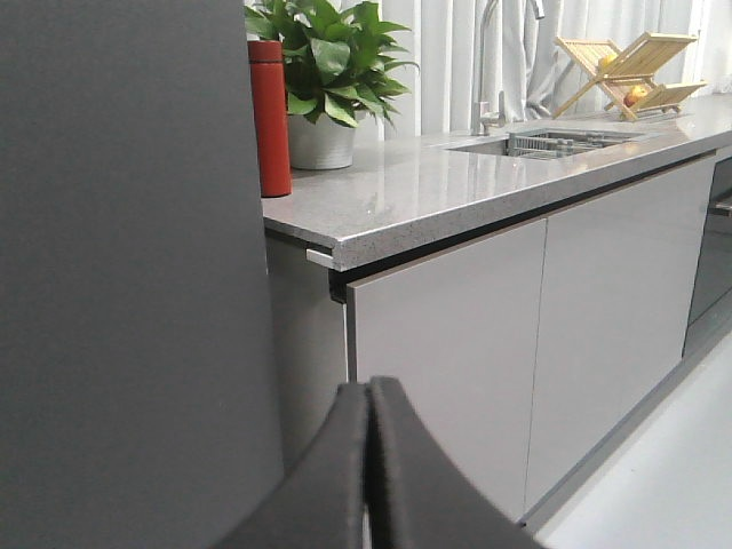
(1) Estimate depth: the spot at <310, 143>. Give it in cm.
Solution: 112.0
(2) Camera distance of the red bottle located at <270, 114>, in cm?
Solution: 90.1
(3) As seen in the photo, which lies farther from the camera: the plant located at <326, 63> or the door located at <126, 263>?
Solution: plant
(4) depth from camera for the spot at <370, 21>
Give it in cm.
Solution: 111.2
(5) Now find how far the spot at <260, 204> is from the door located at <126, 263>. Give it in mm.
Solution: 172
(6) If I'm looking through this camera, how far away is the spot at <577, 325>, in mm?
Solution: 1324
